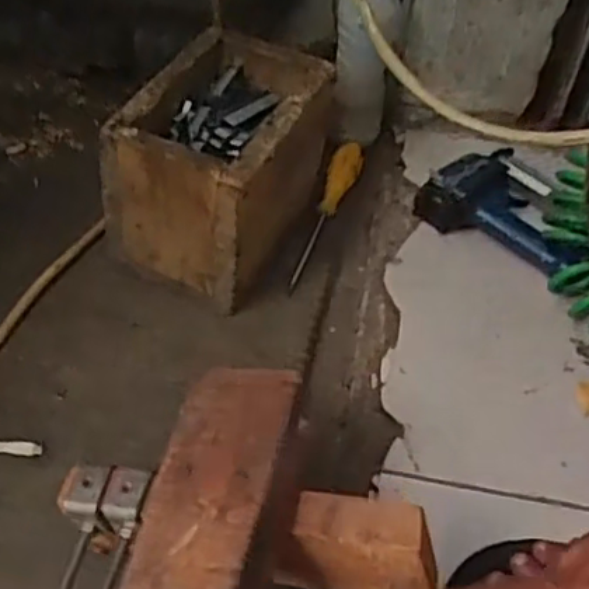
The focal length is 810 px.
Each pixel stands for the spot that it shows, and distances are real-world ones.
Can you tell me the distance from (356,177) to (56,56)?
394mm

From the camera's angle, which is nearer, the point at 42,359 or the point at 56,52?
the point at 42,359

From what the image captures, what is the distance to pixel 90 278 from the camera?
760 mm

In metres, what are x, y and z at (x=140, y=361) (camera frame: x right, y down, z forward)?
(-0.138, 0.059, 0.722)

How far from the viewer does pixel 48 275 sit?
0.762m

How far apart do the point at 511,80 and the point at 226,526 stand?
66.4cm

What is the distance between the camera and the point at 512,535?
63.7 cm

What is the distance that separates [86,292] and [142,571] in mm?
337

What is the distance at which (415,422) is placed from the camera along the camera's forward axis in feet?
2.309

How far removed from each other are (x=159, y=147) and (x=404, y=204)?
336 millimetres

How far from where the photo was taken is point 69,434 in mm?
670

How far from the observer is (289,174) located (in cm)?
84.3

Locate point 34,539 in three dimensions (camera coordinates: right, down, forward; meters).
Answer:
(-0.199, 0.187, 0.612)

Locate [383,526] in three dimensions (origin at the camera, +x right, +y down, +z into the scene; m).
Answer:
(0.051, 0.137, 0.493)

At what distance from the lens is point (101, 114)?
955mm

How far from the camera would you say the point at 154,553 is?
1.578 feet

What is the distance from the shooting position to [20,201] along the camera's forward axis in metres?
0.841

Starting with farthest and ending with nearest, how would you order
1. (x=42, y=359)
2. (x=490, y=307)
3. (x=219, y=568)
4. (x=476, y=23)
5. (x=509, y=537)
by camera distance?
1. (x=476, y=23)
2. (x=490, y=307)
3. (x=42, y=359)
4. (x=509, y=537)
5. (x=219, y=568)

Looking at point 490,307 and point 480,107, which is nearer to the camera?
point 490,307

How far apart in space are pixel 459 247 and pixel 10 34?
580 millimetres

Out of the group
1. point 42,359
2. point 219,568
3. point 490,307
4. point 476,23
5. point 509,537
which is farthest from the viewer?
point 476,23

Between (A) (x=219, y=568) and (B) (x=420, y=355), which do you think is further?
(B) (x=420, y=355)

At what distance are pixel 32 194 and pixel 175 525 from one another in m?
0.483
